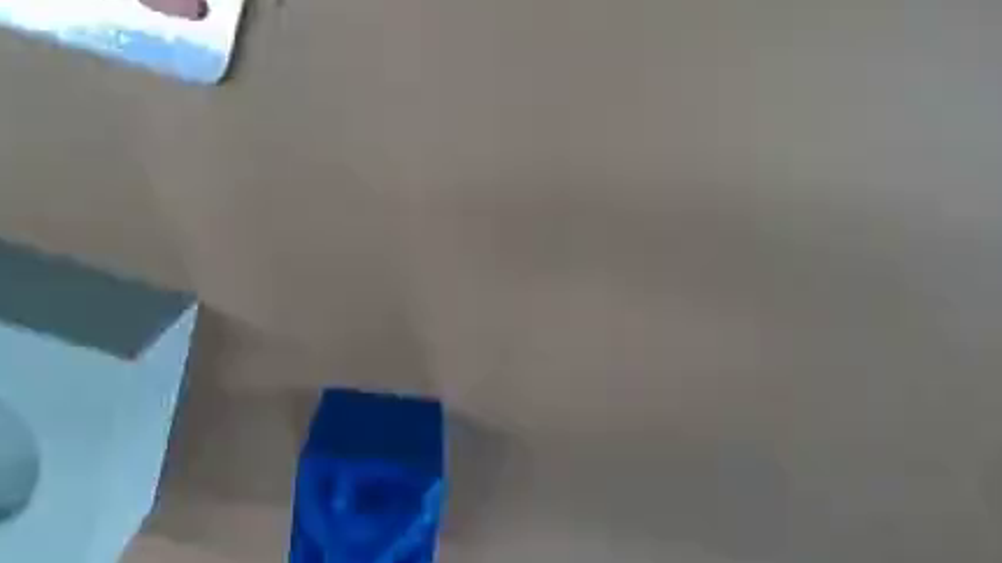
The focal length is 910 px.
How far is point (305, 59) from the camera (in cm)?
30.8
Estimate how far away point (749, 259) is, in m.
0.32
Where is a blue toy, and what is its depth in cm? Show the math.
Location: (370, 496)
Edge pixels: (294, 491), (442, 510)
Span in pixels = sqrt((442 - 294)^2 + (510 - 491)^2) = 149 px
Real span ≈ 4.5 cm
Depth = focal length * real span / span in pixels = 910 * 4.5 / 149 = 27.5 cm
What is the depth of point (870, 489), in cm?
34.2
